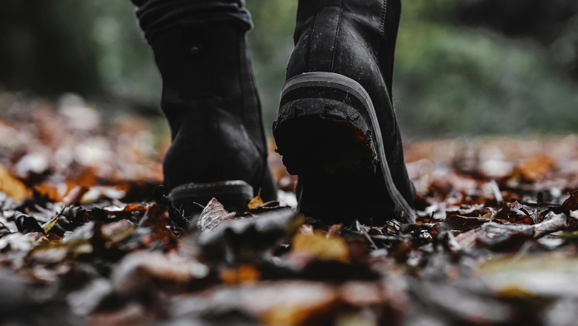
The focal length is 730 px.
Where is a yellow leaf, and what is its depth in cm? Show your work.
Location: (321, 246)
Edges: (292, 241), (348, 252)
Size in the image = sqrt((348 - 292)**2 + (252 - 241)**2) = 57 px
Physical size ~ 3.6 cm
Distance from the camera = focal length * physical size / size in the image = 730 * 3.6 / 57 = 46.1 cm
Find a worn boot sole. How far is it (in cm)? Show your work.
Location: (337, 151)
Edges: (298, 76), (374, 223)
Size in the image = sqrt((374 - 298)**2 + (223 - 76)**2) = 165 px
Physical size ~ 12.6 cm
Distance from the camera = focal length * physical size / size in the image = 730 * 12.6 / 165 = 55.7 cm
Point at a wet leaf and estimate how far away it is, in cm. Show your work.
Location: (213, 216)
Edges: (196, 225), (234, 212)
Size in the image = sqrt((234 - 196)**2 + (225 - 212)**2) = 40 px
Physical size ~ 3.1 cm
Distance from the camera = focal length * physical size / size in the image = 730 * 3.1 / 40 = 56.6 cm
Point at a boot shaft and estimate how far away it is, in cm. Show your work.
Location: (208, 73)
Edges: (167, 29), (265, 152)
Size in the image = sqrt((265 - 167)**2 + (152 - 29)**2) = 157 px
Physical size ~ 14.8 cm
Distance from the camera = focal length * physical size / size in the image = 730 * 14.8 / 157 = 68.8 cm
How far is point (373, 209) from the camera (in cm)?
59.9
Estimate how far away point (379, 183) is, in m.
0.582
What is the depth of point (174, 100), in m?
0.697
